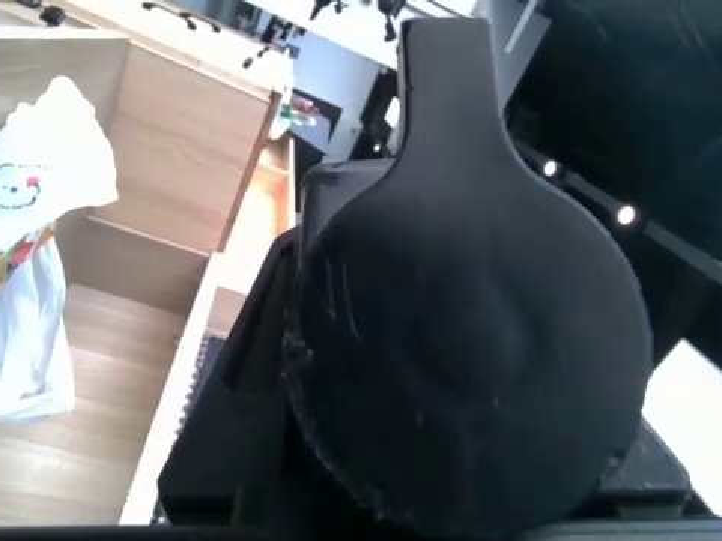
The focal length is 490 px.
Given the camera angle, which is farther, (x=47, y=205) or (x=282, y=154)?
(x=282, y=154)

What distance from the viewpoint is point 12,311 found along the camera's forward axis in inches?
22.34

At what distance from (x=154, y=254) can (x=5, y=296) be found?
38.7 centimetres

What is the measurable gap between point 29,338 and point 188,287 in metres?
0.418

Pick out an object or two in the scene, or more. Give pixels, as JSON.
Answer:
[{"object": "bag", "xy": [3, 257]}]

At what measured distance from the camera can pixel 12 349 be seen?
1.834 ft

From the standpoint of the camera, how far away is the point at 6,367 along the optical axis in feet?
1.797

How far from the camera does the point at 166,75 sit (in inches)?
32.82

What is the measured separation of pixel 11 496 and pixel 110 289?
464 millimetres

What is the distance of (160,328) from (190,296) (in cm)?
8.8

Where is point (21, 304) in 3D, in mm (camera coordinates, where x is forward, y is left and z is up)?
(572, 410, -41)

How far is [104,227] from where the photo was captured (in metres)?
0.904

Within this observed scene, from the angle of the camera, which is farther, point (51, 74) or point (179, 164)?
point (179, 164)

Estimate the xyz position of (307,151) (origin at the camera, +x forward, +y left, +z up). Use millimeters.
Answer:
(2810, 309, 689)

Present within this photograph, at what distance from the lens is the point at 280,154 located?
2461 millimetres

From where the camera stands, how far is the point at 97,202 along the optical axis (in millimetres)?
484

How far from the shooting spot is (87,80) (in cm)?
67.6
